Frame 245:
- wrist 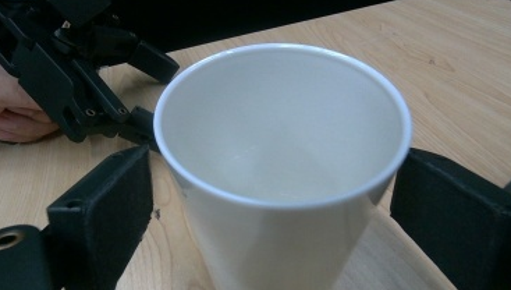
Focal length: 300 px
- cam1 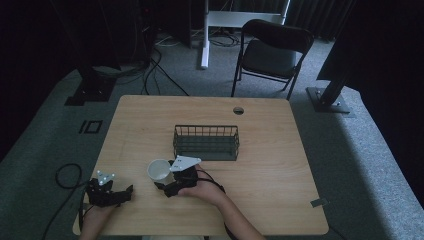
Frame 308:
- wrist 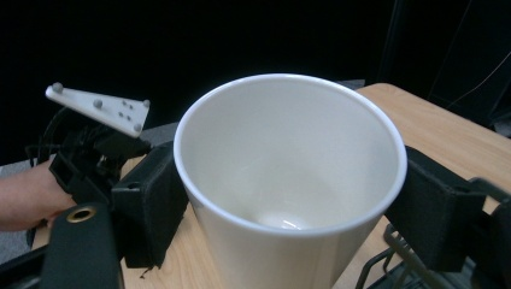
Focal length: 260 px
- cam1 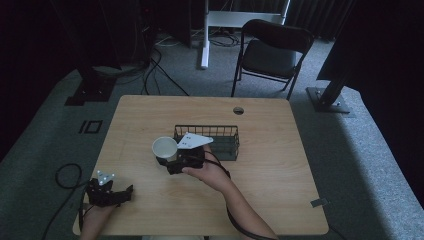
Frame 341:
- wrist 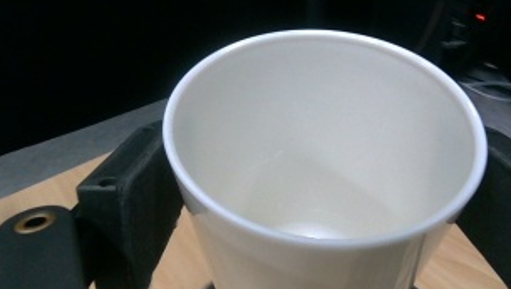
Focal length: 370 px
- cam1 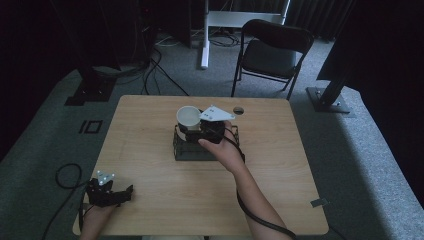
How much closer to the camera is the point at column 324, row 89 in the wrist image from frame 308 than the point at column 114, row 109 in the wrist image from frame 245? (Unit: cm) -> 8.0 cm
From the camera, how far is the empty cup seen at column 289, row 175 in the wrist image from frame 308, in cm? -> 13.2 cm
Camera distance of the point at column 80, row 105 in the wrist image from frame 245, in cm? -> 16.6 cm
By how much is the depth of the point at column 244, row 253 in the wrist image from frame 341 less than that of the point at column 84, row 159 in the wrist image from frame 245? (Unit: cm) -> 15.4 cm
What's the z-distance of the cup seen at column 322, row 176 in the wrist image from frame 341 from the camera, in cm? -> 14.1 cm
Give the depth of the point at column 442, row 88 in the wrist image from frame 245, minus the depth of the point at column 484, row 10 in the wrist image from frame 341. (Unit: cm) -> -152.4 cm
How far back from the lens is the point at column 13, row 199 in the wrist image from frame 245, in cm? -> 19.2 cm
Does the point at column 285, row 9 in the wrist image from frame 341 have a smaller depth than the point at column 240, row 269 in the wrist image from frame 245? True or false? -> false
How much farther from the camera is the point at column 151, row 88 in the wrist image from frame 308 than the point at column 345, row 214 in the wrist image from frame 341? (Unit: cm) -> 65.8 cm
